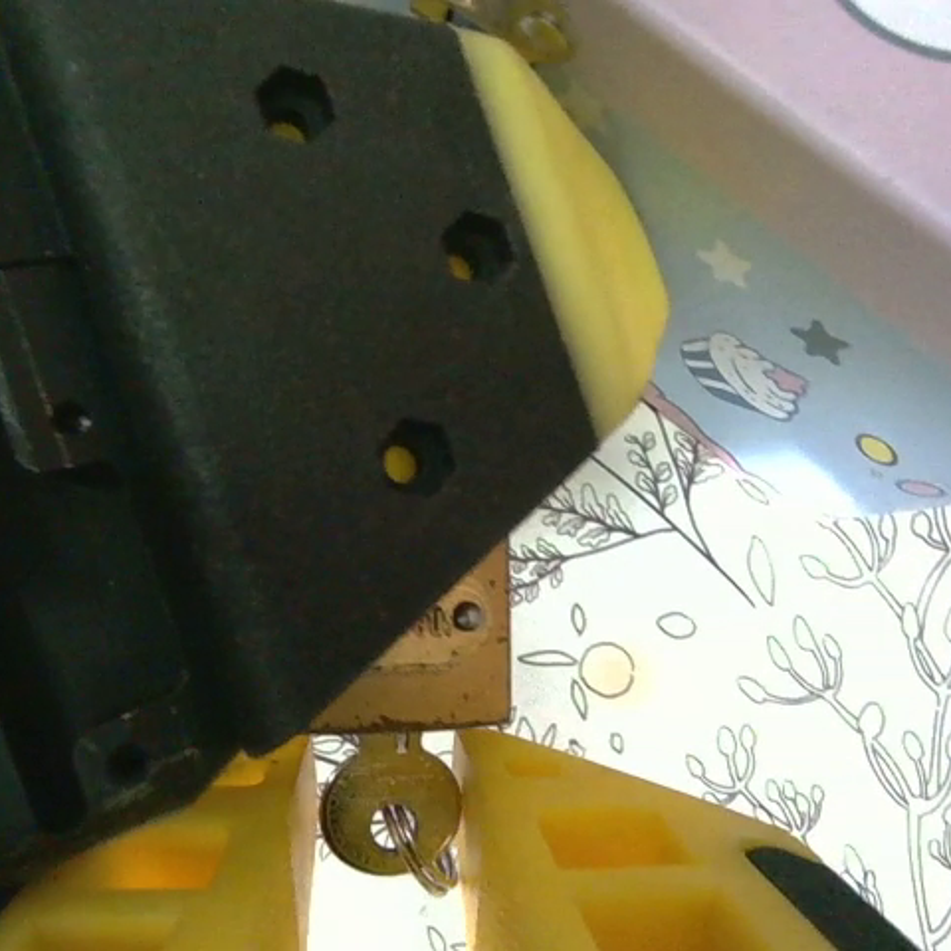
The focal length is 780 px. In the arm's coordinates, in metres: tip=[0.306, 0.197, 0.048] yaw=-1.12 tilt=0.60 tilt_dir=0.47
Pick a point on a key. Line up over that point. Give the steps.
Key: pixel (387, 809)
Spot straight below the gripper: (386, 769)
Error right in the picture ≈ 0.000 m
Error up in the picture ≈ -0.002 m
Picture right, in the arm's axes = (cos(yaw), sin(yaw)) = (cos(-1.12), sin(-1.12)) = (0.436, -0.900)
Picture up, in the arm's axes = (-sin(yaw), cos(yaw)) = (0.900, 0.436)
Move = error right × picture right + error up × picture up = 0.000 × (0.436, -0.900) + (-0.002) × (0.900, 0.436) = (-0.002, -0.001) m
New position = tip + move = (0.306, 0.197) + (-0.002, -0.001) = (0.304, 0.196) m
Distance to move = √((-0.002)² + (-0.001)²) = 0.002 m
Lined up to begin with (within 0.02 m)? 0.002 < 0.02, so yes
